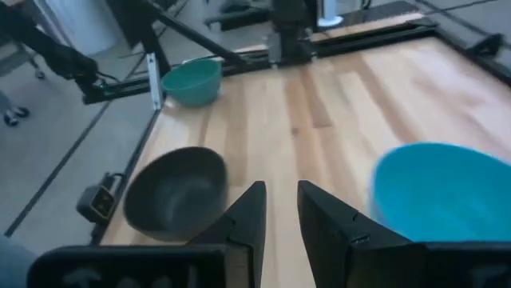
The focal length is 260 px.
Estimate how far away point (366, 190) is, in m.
0.376
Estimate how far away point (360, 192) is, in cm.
37.6
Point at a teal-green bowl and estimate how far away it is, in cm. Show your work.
Location: (184, 80)
Endpoints: (162, 83), (219, 83)
Apparent span = 219 − 162 = 57 px
Real span ≈ 14.4 cm
Depth = focal length × real span ÷ apparent span = 260 × 14.4 ÷ 57 = 65.7 cm
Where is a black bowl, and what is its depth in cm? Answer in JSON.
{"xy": [176, 195], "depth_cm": 41.6}
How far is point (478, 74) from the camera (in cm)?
51.5
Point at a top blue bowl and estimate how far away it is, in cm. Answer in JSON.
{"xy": [442, 195], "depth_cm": 28.9}
